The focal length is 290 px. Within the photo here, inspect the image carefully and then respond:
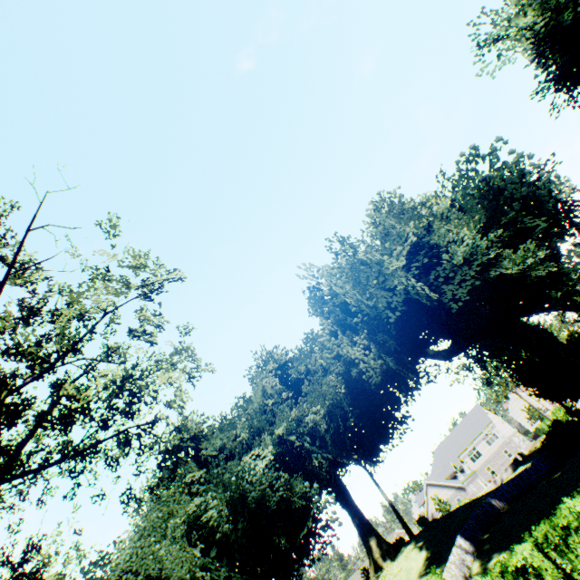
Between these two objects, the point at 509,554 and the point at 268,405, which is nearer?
the point at 509,554

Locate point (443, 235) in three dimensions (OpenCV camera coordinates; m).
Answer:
(10.88, -3.88, 20.55)

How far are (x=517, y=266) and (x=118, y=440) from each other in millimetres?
25450

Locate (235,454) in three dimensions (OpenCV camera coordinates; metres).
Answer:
(-6.16, 18.49, 32.59)

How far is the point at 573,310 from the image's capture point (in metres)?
25.5

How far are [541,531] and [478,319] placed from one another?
13.0 m

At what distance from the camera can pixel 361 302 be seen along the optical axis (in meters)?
17.5

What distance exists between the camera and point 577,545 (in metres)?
9.21

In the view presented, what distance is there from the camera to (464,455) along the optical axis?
2424 inches

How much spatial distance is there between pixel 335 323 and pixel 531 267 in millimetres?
14126

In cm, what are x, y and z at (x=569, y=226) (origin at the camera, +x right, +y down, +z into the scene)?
(2138, -488, 2217)

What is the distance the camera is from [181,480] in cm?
3058

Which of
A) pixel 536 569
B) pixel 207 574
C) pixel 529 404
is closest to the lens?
pixel 536 569

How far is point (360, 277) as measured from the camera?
16.8 m

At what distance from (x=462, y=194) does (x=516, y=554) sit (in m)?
21.1

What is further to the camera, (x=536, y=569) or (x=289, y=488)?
(x=289, y=488)

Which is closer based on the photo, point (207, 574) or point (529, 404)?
point (207, 574)

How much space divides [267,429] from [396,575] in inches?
742

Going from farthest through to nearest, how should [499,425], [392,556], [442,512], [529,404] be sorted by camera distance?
[529,404]
[499,425]
[442,512]
[392,556]

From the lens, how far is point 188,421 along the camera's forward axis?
32.5 m

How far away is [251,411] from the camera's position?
33.0m

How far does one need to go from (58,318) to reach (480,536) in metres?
32.8

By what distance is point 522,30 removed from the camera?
1939cm
